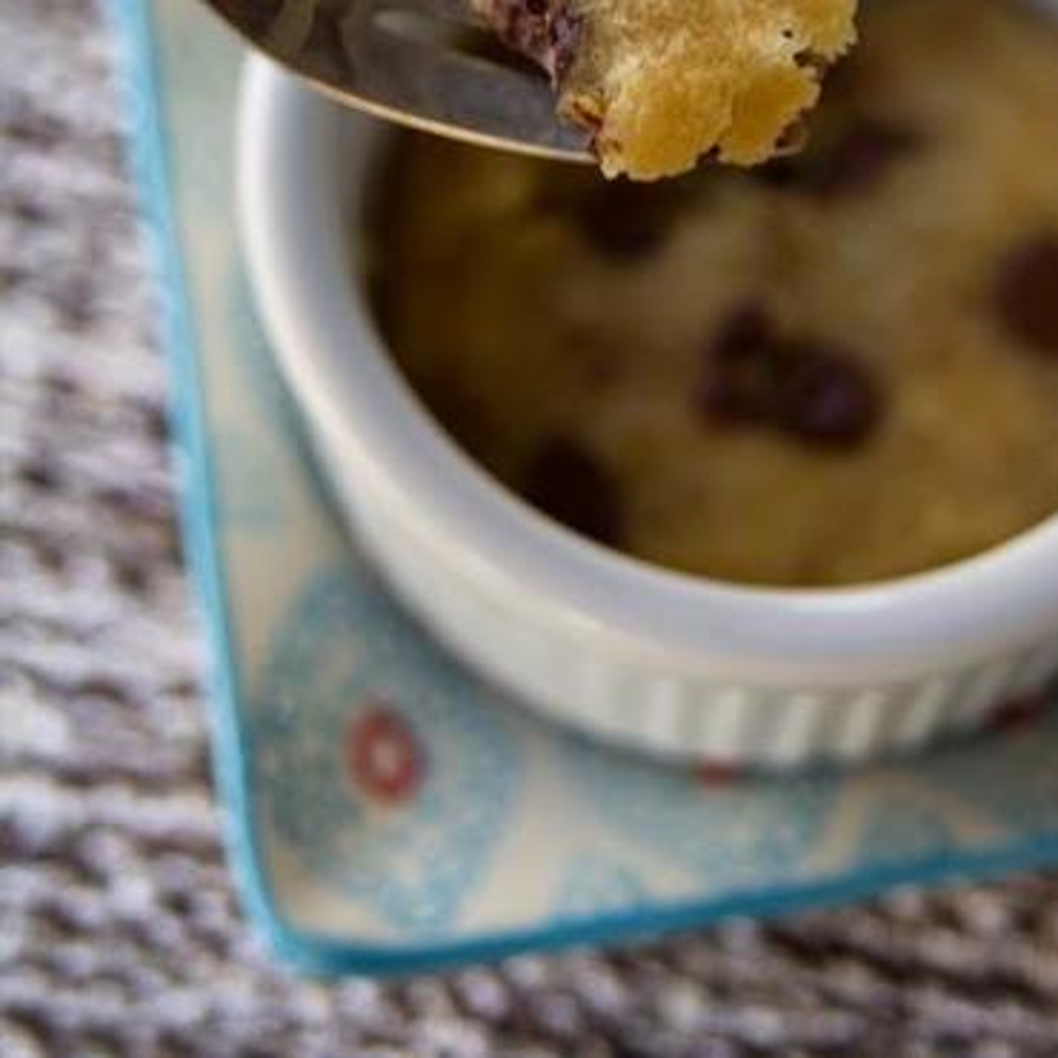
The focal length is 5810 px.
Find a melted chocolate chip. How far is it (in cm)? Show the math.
Pixel: (787, 384)
Opposite edges: (710, 353), (879, 418)
Apparent size = sqrt((879 - 710)^2 + (418 - 353)^2) = 181 px
Real size: about 1.6 cm
Depth = focal length * real size / apparent size = 5810 * 1.6 / 181 = 51.4 cm
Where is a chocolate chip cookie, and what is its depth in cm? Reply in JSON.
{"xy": [810, 310], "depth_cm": 50.8}
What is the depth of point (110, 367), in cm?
54.2
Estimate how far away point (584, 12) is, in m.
0.444
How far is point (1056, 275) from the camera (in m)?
0.509
